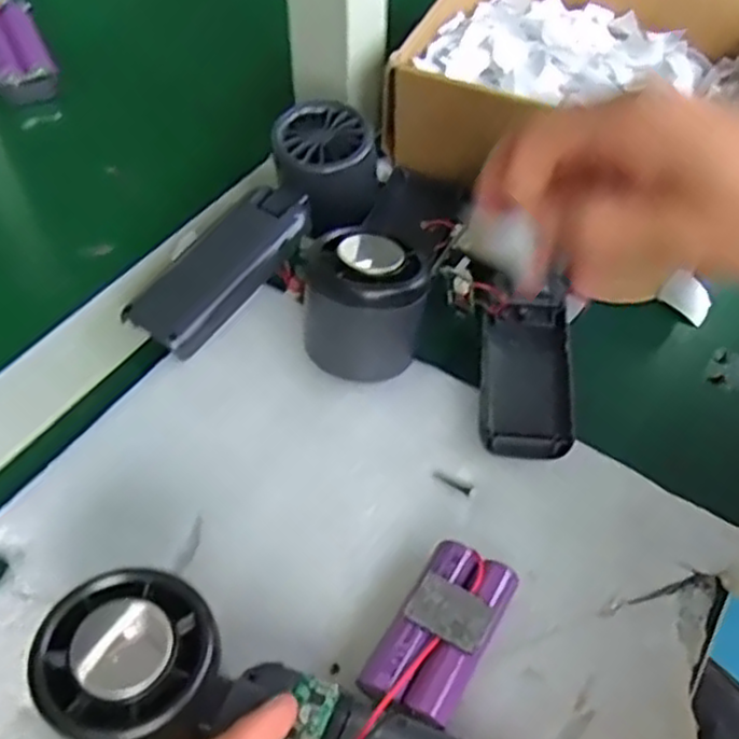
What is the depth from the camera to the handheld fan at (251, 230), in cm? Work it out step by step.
Opposite edges: (362, 116), (170, 351)
Physical size across the line of sight ~ 15.5 cm
Size in the image = sqrt((362 - 170)**2 + (351 - 116)**2) = 303 px
Focal length ~ 790 px
Depth = focal length * physical size / size in the image = 790 * 15.5 / 303 = 40.4 cm
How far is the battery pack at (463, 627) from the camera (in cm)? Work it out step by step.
Opposite edges: (476, 551), (398, 703)
Physical size across the line of sight ~ 6.5 cm
Size in the image = sqrt((476 - 398)**2 + (703 - 551)**2) = 171 px
Depth = focal length * physical size / size in the image = 790 * 6.5 / 171 = 30.0 cm
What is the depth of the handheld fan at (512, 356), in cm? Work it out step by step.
Opposite edges: (304, 257), (572, 388)
Physical size across the line of sight ~ 13.8 cm
Size in the image = sqrt((572 - 304)**2 + (388 - 257)**2) = 298 px
Depth = focal length * physical size / size in the image = 790 * 13.8 / 298 = 36.6 cm
